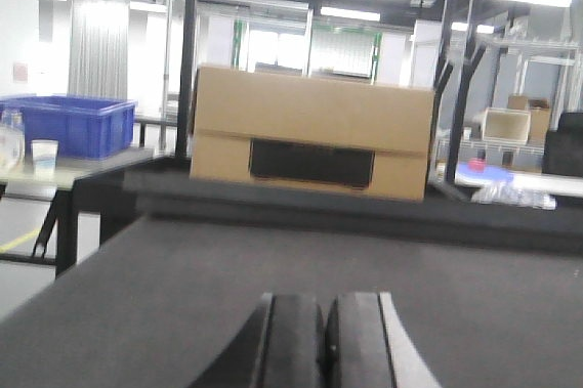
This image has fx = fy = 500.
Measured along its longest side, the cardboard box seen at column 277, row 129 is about 43.0 cm.
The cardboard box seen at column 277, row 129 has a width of 20.2 cm.
